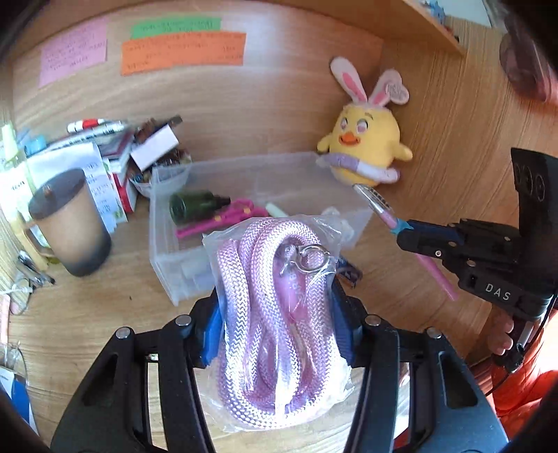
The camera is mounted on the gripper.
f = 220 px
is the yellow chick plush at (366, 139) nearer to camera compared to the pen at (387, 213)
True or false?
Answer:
false
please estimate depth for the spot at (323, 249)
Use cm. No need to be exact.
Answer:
Roughly 12cm from the viewpoint.
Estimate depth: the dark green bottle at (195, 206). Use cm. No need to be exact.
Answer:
The dark green bottle at (195, 206) sits about 26cm away.
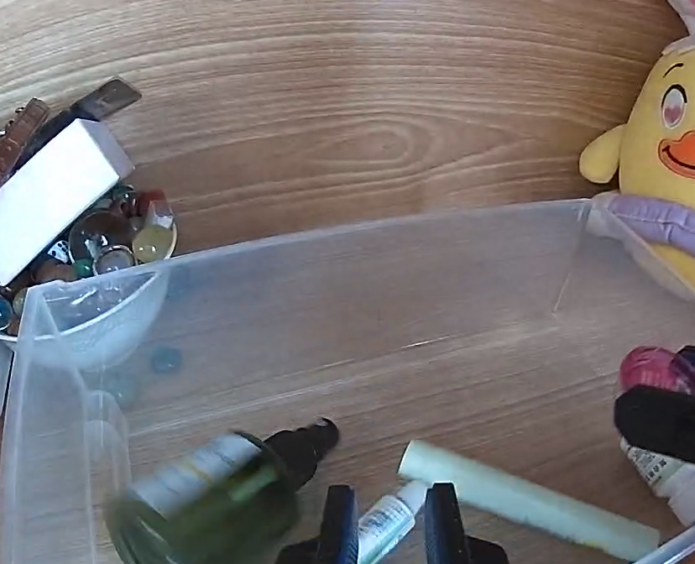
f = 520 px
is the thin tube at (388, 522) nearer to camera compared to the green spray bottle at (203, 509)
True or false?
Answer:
false
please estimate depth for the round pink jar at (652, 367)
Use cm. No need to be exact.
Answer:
Roughly 14cm from the viewpoint.
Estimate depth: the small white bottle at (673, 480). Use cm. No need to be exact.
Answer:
The small white bottle at (673, 480) sits about 17cm away.
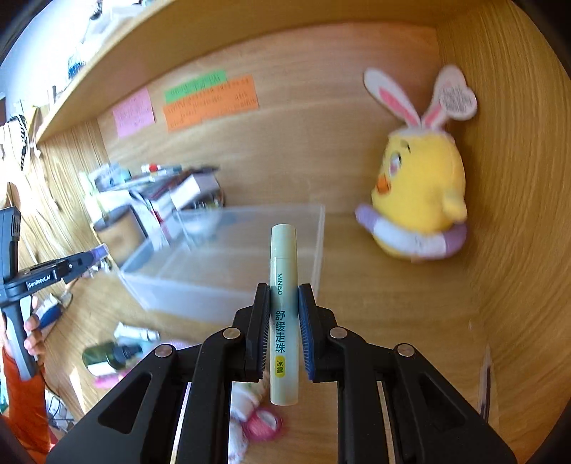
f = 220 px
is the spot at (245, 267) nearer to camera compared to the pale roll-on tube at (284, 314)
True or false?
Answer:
false
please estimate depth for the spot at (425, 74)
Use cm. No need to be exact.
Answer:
Roughly 22cm from the viewpoint.
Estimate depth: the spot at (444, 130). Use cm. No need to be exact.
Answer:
The spot at (444, 130) sits about 20cm away.
